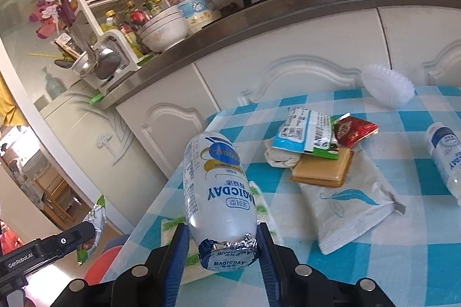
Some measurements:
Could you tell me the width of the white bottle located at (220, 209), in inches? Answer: 1.5 inches
